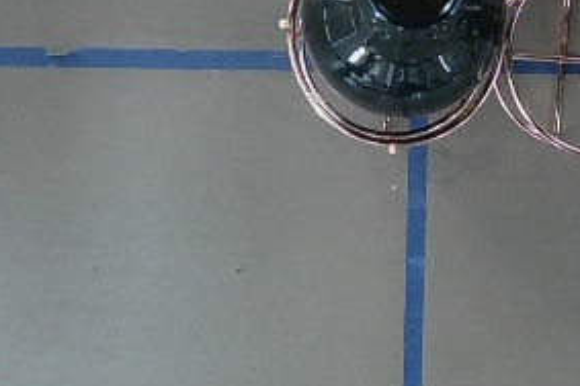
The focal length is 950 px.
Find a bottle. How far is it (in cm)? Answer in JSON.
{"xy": [400, 7], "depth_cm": 23.1}
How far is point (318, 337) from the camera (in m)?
0.502
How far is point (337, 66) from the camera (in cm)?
32.4
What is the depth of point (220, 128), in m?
0.488
